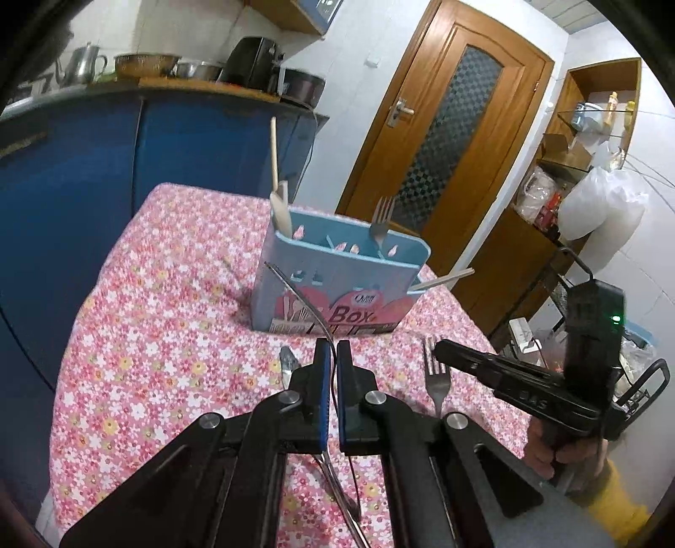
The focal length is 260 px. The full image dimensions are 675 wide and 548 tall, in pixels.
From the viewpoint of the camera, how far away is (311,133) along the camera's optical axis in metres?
1.266

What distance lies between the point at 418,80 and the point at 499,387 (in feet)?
5.167

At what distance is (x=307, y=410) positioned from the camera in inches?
2.96

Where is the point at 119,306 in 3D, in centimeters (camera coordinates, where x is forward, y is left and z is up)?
(19.2, 21.8, -2.5)

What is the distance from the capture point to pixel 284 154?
1138mm

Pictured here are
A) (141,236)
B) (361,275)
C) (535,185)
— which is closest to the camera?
(361,275)

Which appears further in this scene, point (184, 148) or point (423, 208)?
point (423, 208)

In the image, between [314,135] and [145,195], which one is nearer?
[145,195]

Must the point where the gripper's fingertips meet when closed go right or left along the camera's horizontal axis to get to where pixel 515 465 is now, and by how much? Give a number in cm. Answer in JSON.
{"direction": "right", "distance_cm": 4.7}

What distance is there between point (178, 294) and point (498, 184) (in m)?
1.718

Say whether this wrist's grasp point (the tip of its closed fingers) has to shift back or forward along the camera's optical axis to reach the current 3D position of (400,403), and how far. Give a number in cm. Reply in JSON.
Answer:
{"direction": "back", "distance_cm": 5.5}

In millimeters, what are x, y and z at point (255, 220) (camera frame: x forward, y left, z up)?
(428, 142, 106)

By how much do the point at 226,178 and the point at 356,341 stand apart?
75.3 cm

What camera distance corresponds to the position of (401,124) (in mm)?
1253

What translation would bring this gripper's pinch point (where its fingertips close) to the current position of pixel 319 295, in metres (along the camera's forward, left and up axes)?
(0.111, 0.016, 0.022)

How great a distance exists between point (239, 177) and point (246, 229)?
0.594 metres

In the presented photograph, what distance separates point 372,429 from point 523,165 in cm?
178.6

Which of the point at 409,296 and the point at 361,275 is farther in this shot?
the point at 409,296

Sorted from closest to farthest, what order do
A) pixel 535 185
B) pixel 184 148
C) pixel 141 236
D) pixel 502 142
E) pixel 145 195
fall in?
1. pixel 141 236
2. pixel 145 195
3. pixel 184 148
4. pixel 535 185
5. pixel 502 142

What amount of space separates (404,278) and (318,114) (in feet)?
4.603

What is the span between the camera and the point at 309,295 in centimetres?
24.0

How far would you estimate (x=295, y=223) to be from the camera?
0.827 ft

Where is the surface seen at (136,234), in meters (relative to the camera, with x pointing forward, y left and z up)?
(0.271, 0.272, 0.063)

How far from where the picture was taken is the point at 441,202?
1.469m

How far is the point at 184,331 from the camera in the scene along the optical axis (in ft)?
0.692

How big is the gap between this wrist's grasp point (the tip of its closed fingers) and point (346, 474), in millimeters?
123

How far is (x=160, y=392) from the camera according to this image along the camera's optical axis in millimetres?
158
